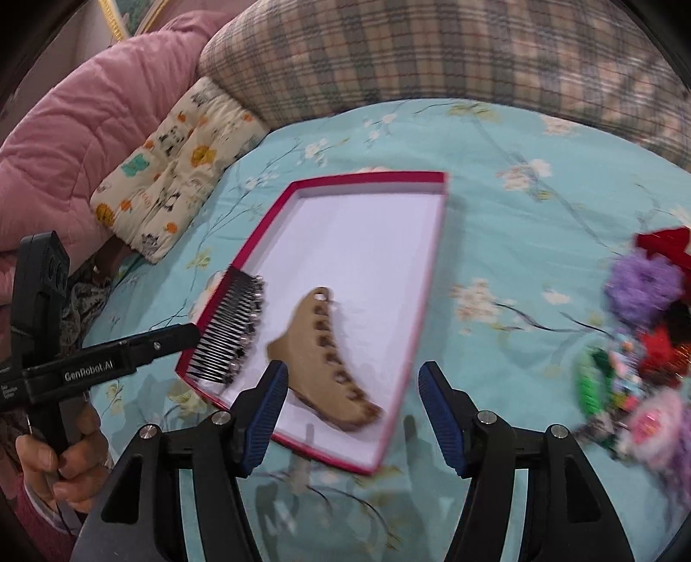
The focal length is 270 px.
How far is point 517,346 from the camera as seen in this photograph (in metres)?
0.17

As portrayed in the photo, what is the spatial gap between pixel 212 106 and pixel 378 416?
69.5 cm

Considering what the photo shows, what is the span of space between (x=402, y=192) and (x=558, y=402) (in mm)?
265

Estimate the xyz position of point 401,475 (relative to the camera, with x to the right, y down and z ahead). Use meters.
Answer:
(0.036, 0.123, 0.135)

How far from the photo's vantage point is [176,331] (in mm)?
159

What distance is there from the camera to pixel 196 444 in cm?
5.9

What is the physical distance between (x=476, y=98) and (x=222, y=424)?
1.597 feet

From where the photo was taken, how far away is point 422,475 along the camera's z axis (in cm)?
13.1

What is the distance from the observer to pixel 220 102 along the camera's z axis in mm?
491

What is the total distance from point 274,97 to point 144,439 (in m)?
0.63

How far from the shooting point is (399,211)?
28.2cm

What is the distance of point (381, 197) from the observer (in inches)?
12.06

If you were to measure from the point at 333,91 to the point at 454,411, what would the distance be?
539 mm

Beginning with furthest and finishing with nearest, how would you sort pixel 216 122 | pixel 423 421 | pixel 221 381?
pixel 216 122, pixel 221 381, pixel 423 421

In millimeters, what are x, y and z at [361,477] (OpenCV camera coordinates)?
(10, 124, 137)

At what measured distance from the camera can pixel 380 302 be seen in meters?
0.22

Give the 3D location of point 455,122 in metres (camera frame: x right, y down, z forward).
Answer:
(0.152, -0.226, 0.308)

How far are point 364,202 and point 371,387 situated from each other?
214 millimetres

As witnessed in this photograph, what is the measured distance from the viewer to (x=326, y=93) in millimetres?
430

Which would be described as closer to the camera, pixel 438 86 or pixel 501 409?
pixel 501 409

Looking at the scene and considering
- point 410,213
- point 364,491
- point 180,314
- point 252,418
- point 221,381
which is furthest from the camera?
point 180,314

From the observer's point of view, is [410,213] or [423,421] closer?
[423,421]
